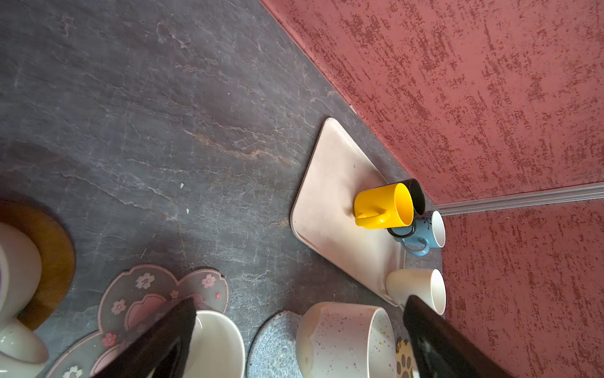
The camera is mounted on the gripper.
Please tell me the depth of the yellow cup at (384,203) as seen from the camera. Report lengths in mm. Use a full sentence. The yellow cup at (384,203) has a depth from the camera of 411mm.
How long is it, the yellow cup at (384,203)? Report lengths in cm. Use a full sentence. At its longest, the yellow cup at (384,203) measures roughly 12.2cm.
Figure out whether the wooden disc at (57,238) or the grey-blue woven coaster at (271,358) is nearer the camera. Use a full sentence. Looking at the grey-blue woven coaster at (271,358) and the wooden disc at (57,238), the camera sits closer to the wooden disc.
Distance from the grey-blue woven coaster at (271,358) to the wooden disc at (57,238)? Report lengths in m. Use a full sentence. The direct distance between the wooden disc at (57,238) and the grey-blue woven coaster at (271,358) works out to 0.259m.
